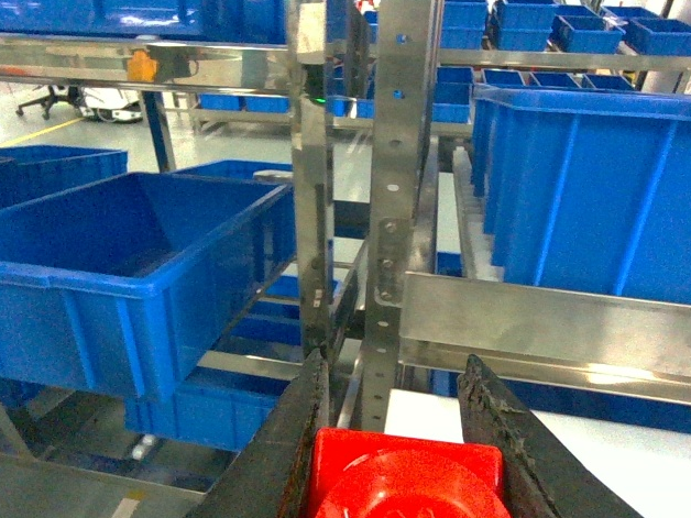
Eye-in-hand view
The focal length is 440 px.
(1) I'm wondering how far the surface at (480, 379) is from the red block seen at (404, 478).
Solution: ~2.8 centimeters
(2) I'm wondering how far the surface at (349, 480) is from the surface at (302, 81).
Solution: ~43.6 centimeters
(3) I'm wondering how far the surface at (569, 476) is from the surface at (634, 439).
Solution: ~47.9 centimeters
(4) I'm wondering how far the surface at (231, 486) is from the surface at (40, 464).
Solution: ~115.9 centimeters
(5) What's the camera depth reading for the red block seen at (404, 478)?
Solution: ~6.6 centimeters
(6) Nearer to camera: the surface at (302, 81), or the surface at (349, 480)?
Solution: The surface at (349, 480)
(7) Distance from camera: which is greater, the surface at (569, 476) or the surface at (480, 379)?
Solution: The surface at (480, 379)
(8) The surface at (231, 486) — depth?
Solution: ~6.2 centimeters
